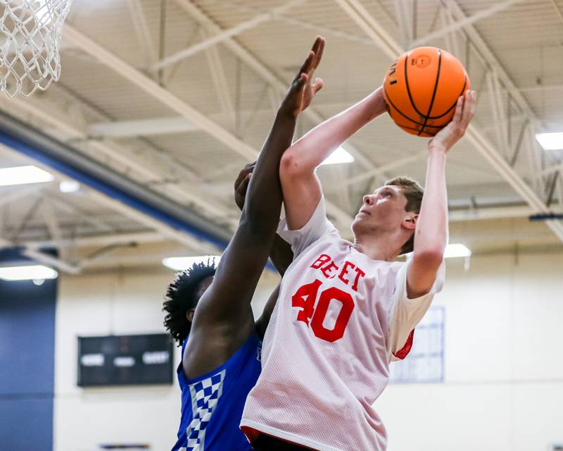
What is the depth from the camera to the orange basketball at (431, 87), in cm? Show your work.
Edges: (426, 46), (426, 138)
True span parallel to the image plane ≈ 29.7 cm
Span in the image = 138 - 46 = 92 px
Focal length ≈ 960 px
Depth = focal length · true span / span in the image = 960 · 29.7 / 92 = 309.9 cm
